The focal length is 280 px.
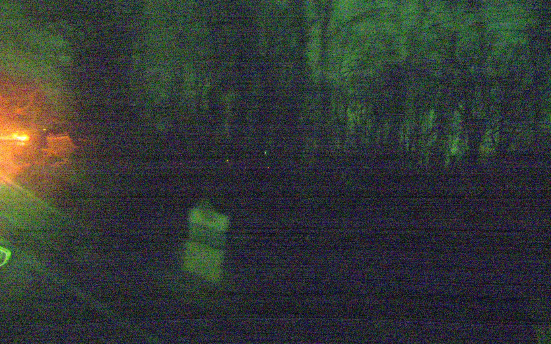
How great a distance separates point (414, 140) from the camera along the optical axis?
130 feet

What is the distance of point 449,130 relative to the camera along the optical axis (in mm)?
5838

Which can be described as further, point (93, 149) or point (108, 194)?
point (93, 149)

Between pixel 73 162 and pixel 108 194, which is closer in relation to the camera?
pixel 108 194

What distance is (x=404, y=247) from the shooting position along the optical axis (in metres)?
6.49

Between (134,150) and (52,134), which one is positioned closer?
(134,150)

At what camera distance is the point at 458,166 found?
6.73m

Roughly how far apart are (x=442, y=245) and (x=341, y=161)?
9.55ft

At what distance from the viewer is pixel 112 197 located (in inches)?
395

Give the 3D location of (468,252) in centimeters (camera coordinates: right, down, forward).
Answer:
(352, 129, 521)

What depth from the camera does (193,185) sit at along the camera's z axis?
26.8ft

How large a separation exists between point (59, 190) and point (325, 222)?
36.3ft

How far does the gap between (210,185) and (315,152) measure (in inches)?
120

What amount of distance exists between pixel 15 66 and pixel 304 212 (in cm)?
3525

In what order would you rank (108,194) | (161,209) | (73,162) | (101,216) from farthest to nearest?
(73,162) → (161,209) → (108,194) → (101,216)

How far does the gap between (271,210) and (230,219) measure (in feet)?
3.68

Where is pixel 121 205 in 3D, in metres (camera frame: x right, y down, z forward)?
(-5.16, 0.83, 9.40)

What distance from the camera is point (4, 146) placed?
106 feet

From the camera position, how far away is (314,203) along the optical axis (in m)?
6.47

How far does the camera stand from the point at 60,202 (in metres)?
8.26

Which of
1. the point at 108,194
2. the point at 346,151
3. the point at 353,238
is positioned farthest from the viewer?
the point at 108,194

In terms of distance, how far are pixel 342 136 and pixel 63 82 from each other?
33.7 ft

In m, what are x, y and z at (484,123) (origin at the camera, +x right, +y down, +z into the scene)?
(4.10, -1.07, 5.60)
